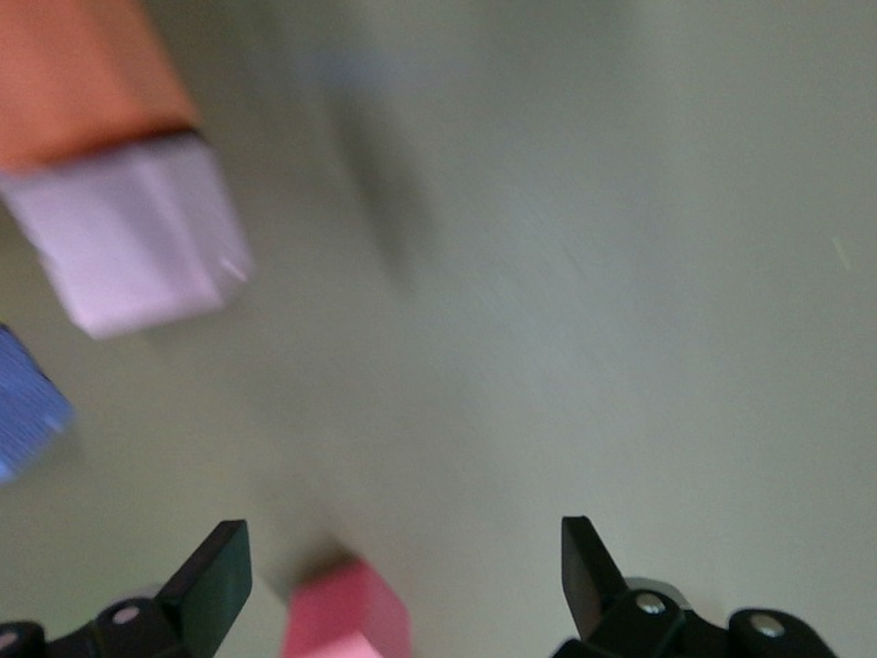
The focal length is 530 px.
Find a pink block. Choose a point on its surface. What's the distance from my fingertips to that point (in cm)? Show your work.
Where the fingertips would meet: pixel (407, 524), depth ≈ 16.4 cm
Pink block: pixel (346, 616), depth ≈ 31.8 cm
Ahead = object depth - fingertip depth = 31.8 - 16.4 = 15.4 cm
Right of the fingertips ≈ -4.7 cm
Down from the fingertips ≈ 11.2 cm
Straight-line distance = √(ahead² + right² + down²) = √(15.4² + (-4.7)² + 11.2²) = 19.6 cm
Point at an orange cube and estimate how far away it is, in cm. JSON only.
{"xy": [89, 82], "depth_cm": 18.6}
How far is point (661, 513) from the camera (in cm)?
36.6
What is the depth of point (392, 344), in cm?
30.1
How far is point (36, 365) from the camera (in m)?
0.291
